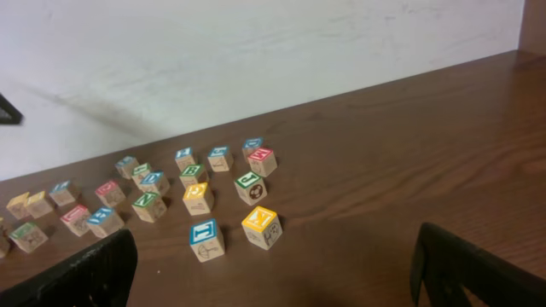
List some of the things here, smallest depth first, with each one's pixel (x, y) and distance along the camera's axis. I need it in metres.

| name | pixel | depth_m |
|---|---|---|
| wooden alphabet block | [262, 227] | 0.290 |
| wooden alphabet block | [206, 242] | 0.294 |
| wooden alphabet block | [250, 187] | 0.360 |
| wooden alphabet block | [198, 199] | 0.366 |
| wooden alphabet block | [104, 222] | 0.372 |
| wooden alphabet block | [150, 206] | 0.382 |
| wooden alphabet block | [76, 219] | 0.394 |
| wooden alphabet block | [28, 237] | 0.395 |
| wooden alphabet block | [263, 161] | 0.403 |
| wooden alphabet block | [193, 174] | 0.414 |
| wooden alphabet block | [157, 182] | 0.427 |
| wooden alphabet block | [111, 194] | 0.440 |
| wooden alphabet block | [250, 146] | 0.446 |
| wooden alphabet block | [220, 159] | 0.447 |
| wooden alphabet block | [142, 171] | 0.465 |
| wooden alphabet block | [37, 205] | 0.467 |
| wooden alphabet block | [185, 157] | 0.469 |
| wooden alphabet block | [16, 206] | 0.474 |
| wooden alphabet block | [66, 193] | 0.480 |
| wooden alphabet block | [125, 166] | 0.502 |

